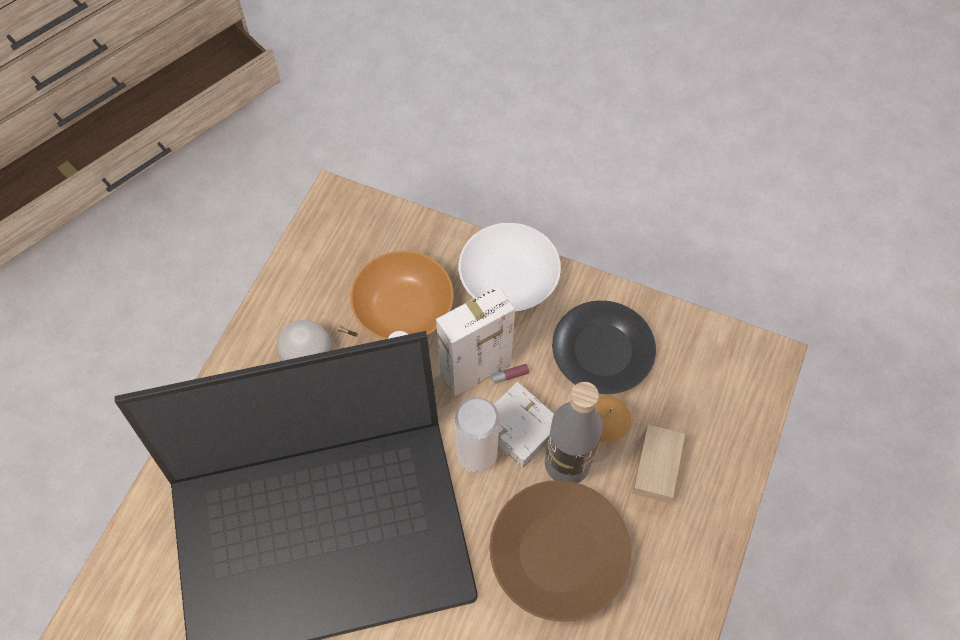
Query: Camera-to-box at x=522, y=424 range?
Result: 1.27 meters
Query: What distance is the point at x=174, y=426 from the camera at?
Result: 1.15 meters
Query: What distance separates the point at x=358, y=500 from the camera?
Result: 1.25 meters
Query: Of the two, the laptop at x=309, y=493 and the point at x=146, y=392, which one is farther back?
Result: the laptop at x=309, y=493
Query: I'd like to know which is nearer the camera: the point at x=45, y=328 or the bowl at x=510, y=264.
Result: the bowl at x=510, y=264
